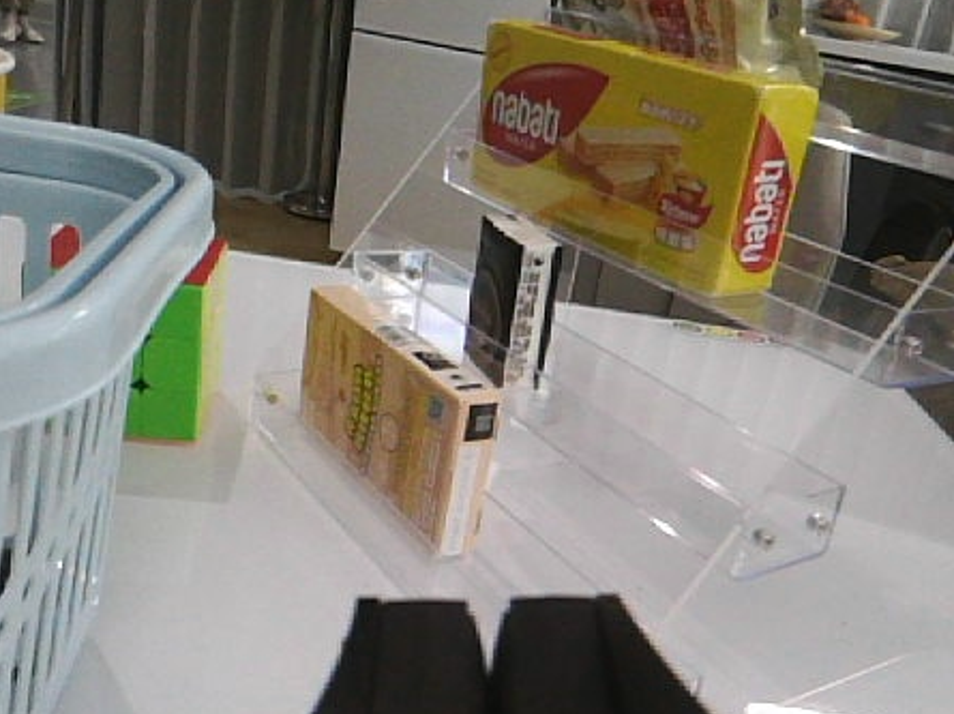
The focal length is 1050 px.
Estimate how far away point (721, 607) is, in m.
0.506
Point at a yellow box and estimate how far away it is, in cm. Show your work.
Position in the image: (659, 157)
Edges: (611, 250), (657, 51)
Apparent size = sqrt((657 - 611)^2 + (250 - 51)^2) = 204 px
Actual size ≈ 9.1 cm
Distance from the camera = focal length * actual size / apparent size = 1050 * 9.1 / 204 = 46.8 cm
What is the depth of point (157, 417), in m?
0.561
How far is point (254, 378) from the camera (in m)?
0.613
